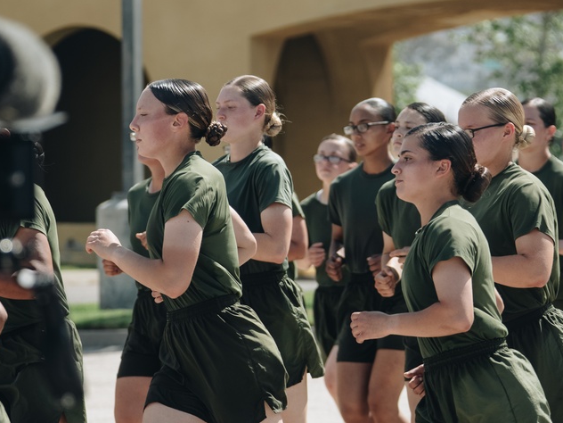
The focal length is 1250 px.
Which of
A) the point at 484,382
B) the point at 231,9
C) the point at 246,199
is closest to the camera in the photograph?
the point at 484,382

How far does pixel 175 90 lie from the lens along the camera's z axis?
5393mm

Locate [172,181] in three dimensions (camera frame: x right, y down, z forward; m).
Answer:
(-0.44, -0.12, 5.06)

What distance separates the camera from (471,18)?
62.7 feet

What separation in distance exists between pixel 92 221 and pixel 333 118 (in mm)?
5606

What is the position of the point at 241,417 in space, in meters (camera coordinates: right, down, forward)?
(-0.16, 0.83, 5.05)

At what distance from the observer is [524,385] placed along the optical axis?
4.59 meters

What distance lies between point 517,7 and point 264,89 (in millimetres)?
12545

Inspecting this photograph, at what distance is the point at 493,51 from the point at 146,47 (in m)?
29.8

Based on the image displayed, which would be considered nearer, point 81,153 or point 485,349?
point 485,349

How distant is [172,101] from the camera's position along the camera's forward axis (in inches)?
211

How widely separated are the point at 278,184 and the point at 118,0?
1384 centimetres

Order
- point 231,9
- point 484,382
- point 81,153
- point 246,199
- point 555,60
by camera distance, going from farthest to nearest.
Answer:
point 555,60 → point 81,153 → point 231,9 → point 246,199 → point 484,382

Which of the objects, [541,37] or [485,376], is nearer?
[485,376]

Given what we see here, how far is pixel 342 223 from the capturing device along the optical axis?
25.0 feet

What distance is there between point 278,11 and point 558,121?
24.9m

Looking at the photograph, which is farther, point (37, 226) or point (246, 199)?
point (246, 199)

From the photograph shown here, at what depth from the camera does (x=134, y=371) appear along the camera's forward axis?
5.91 metres

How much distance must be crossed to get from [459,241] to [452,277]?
0.13m

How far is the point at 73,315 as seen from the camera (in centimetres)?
1371

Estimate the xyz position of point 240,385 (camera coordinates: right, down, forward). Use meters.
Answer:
(-0.16, 0.71, 5.07)

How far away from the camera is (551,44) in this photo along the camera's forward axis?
48.6 meters

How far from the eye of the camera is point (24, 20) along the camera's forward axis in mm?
19946
